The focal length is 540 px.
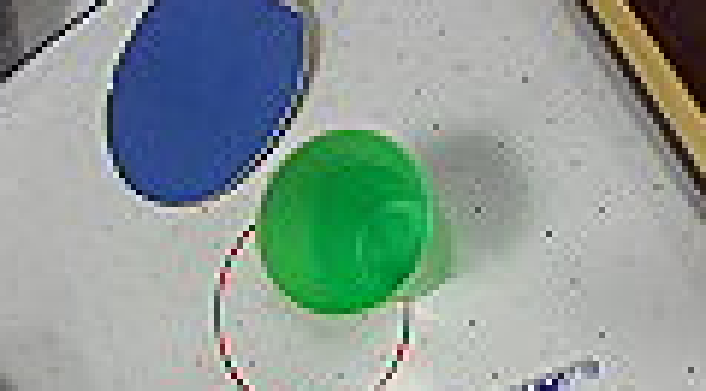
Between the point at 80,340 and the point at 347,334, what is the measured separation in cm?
18.3

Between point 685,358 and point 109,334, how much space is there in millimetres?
297

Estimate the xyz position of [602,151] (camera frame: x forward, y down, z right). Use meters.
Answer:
(0.215, -0.018, 0.101)

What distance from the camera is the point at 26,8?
0.415 meters

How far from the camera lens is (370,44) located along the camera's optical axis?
0.276 metres

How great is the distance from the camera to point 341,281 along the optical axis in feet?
0.754

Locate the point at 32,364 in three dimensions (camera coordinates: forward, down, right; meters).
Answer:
(0.345, 0.109, -0.205)

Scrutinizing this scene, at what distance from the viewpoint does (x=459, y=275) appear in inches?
9.09

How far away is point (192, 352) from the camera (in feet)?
0.951

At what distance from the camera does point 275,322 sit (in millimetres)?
270

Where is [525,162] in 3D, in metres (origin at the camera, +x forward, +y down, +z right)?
(0.228, -0.014, 0.074)

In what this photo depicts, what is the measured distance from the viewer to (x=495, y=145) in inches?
9.28

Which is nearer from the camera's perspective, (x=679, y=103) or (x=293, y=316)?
(x=679, y=103)

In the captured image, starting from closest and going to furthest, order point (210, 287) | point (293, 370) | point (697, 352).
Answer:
1. point (697, 352)
2. point (293, 370)
3. point (210, 287)

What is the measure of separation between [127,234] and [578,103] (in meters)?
0.260

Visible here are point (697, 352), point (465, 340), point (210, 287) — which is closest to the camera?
point (697, 352)

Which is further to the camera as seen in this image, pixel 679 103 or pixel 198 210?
pixel 198 210

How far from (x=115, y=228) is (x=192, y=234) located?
0.061 metres

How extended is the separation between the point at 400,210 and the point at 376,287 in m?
0.037

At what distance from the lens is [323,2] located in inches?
11.55

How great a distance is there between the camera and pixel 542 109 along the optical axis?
229mm

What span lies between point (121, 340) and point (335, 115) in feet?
0.598
